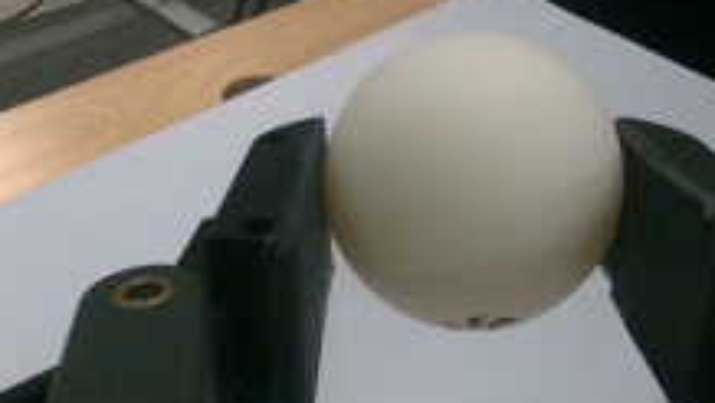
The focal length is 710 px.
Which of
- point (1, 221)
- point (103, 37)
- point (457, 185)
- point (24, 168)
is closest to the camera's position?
point (457, 185)

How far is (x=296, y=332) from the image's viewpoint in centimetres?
8.0

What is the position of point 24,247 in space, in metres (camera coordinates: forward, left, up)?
(0.350, 0.156, -0.022)

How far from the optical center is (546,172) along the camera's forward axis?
0.09m

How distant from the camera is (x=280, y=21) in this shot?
0.58 meters

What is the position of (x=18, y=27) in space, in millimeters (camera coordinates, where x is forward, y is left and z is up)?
(1879, 842, 431)

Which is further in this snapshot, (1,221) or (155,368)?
(1,221)

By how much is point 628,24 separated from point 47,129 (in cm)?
113.1

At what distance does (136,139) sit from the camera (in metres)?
0.46

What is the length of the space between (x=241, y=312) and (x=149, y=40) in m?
1.91

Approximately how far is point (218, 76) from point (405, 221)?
44.1 centimetres

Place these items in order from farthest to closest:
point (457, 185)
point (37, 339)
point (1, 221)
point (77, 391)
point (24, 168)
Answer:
point (24, 168)
point (1, 221)
point (37, 339)
point (457, 185)
point (77, 391)

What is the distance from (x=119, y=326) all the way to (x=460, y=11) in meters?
0.54

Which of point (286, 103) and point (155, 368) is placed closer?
point (155, 368)

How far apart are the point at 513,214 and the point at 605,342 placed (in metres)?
0.26

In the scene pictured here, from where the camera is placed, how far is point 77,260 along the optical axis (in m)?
0.34

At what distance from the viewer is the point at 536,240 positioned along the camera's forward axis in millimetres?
94

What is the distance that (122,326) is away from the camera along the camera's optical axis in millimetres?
69

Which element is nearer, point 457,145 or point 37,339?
point 457,145

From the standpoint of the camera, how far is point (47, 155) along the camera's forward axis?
0.44m

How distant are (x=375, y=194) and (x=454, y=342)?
23.3cm

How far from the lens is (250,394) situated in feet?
0.27

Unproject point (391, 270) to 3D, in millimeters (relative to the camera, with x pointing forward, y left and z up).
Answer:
(99, -5, -10)
